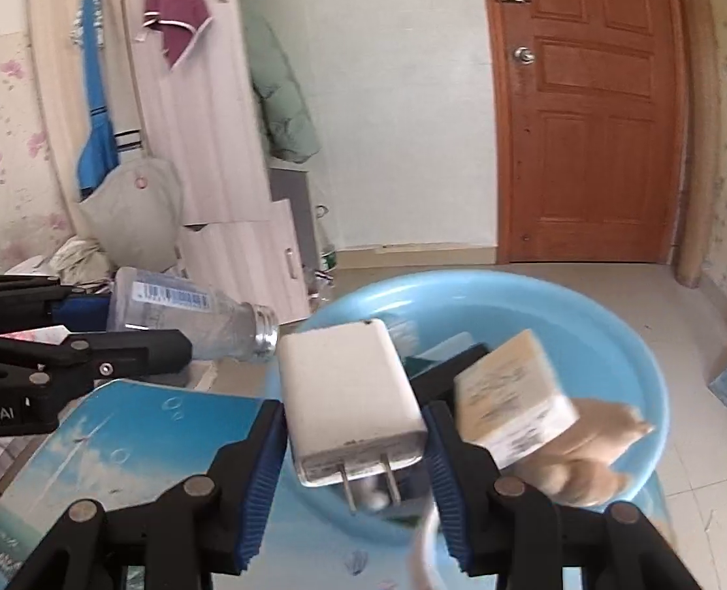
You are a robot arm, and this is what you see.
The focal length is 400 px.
Of the surface at column 15, row 284 and the light blue basin at column 640, row 360, the one farther from the camera is the light blue basin at column 640, row 360.
Looking through the camera, the surface at column 406, row 67 is about 132.2 cm away.
From the white charger at column 350, row 399 to the light blue basin at column 640, row 360 it is 21.5 cm.
Between the table mat at column 150, row 452 and the surface at column 652, row 124, the one that comes first in depth is the table mat at column 150, row 452.
Straight-line distance, the table mat at column 150, row 452 to the surface at column 29, row 453: 21.0 cm.
From the viewpoint of this photo, the surface at column 332, row 196 is 163.6 cm away.
